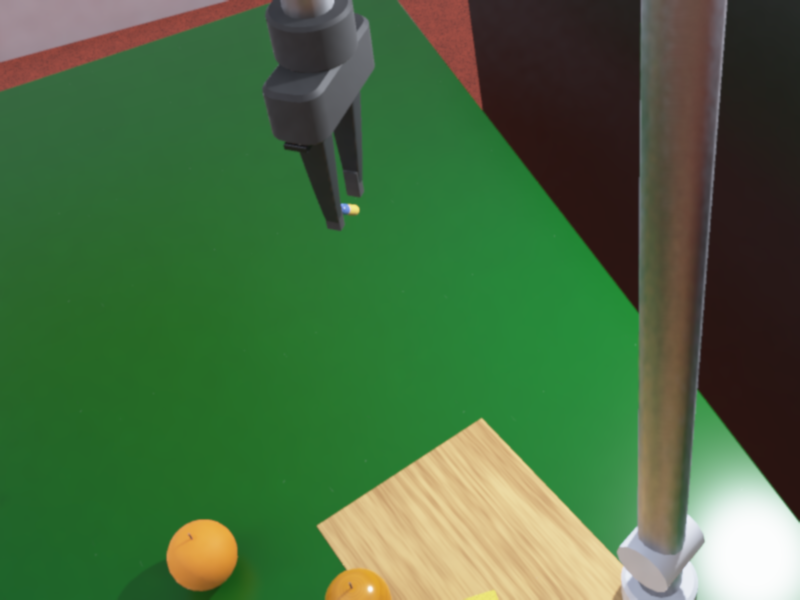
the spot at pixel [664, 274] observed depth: 0.59 m
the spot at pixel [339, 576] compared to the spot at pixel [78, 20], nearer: the spot at pixel [339, 576]
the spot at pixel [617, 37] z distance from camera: 1.44 m
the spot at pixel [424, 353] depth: 1.21 m
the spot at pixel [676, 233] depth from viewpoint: 0.56 m
